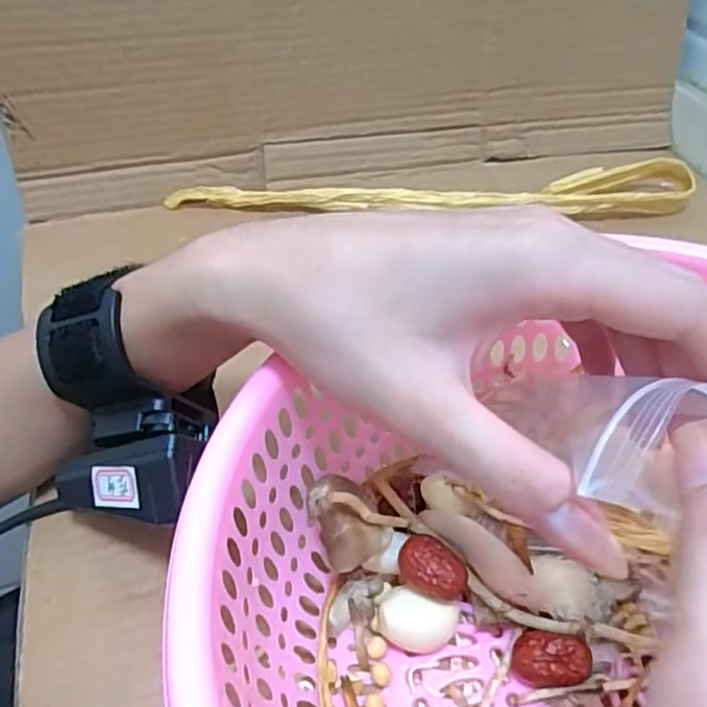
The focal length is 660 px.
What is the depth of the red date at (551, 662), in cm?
22.3
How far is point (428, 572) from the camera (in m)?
0.224
